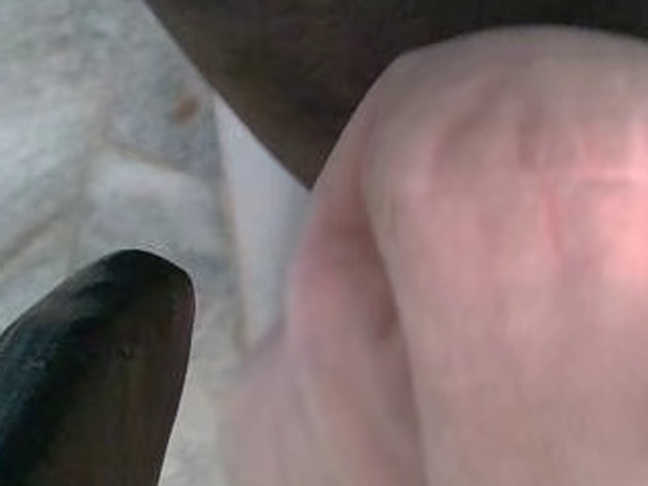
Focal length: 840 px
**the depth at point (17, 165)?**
approximately 49.7 centimeters

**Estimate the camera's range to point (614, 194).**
approximately 9.0 centimeters

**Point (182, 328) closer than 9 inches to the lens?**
yep

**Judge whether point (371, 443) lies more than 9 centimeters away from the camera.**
yep

